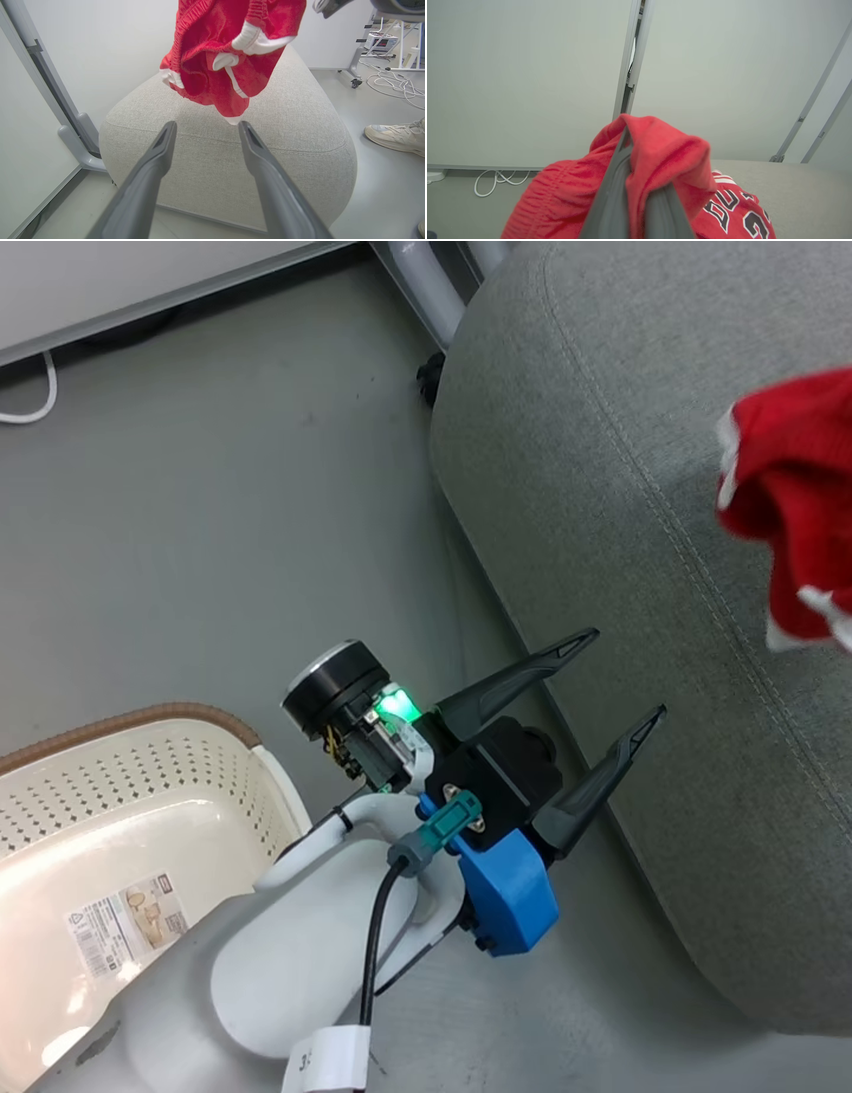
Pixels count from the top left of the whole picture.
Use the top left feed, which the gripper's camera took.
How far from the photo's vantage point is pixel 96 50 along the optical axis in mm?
617

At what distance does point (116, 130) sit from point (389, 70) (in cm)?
205.8

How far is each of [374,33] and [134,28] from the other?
8.110 feet

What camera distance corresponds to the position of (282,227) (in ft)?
0.16

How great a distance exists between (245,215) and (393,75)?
1.79m

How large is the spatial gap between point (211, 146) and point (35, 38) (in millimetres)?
584

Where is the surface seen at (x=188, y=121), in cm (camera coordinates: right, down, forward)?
(-4.7, 1.6, 31.3)

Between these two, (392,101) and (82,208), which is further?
(392,101)

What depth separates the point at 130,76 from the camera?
0.81 m

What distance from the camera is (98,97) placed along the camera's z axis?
64.8 centimetres

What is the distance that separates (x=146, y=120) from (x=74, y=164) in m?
0.46

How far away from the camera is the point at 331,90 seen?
3.549 ft

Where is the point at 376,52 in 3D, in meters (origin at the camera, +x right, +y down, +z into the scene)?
(1.806, -0.675, 1.692)

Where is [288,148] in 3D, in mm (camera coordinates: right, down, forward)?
(123, 55, 258)

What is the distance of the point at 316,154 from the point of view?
25.0cm

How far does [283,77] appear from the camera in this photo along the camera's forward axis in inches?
15.90

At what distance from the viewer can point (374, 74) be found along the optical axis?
1.27 m

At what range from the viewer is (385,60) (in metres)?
1.54

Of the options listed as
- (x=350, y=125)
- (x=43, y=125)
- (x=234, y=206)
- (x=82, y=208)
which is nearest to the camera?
(x=234, y=206)

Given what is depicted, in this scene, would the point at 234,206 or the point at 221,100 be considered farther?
the point at 234,206

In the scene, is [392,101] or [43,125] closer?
[43,125]

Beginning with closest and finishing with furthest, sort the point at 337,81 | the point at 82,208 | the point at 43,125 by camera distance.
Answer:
the point at 43,125 < the point at 82,208 < the point at 337,81

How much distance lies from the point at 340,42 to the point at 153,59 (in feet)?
4.21
